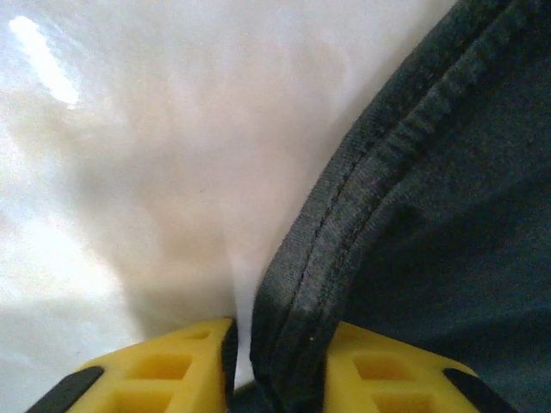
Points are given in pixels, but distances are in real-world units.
Measured point to point, the spot at pixel <287, 255> and the spot at pixel <135, 188> are 35 millimetres apart.
Measured point to point, the spot at pixel <89, 274> and the spot at pixel <111, 256> are 7 millimetres apart.
Measured point to point, the spot at pixel <269, 95> and the spot at pixel <448, 166> are 40 millimetres apart.
